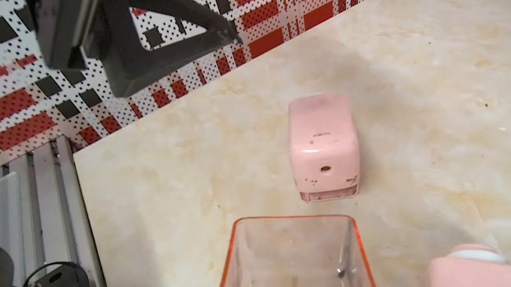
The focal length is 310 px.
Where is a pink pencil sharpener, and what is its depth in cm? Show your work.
Location: (325, 145)
Opposite edges: (290, 150), (358, 143)
Apparent size = √((358 - 290)² + (150 - 143)²) = 68 px
True size ≈ 5.2 cm
Depth = focal length × true size / apparent size = 310 × 5.2 / 68 = 23.7 cm
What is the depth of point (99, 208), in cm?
33.3
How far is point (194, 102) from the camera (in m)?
0.427
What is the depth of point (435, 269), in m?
0.165
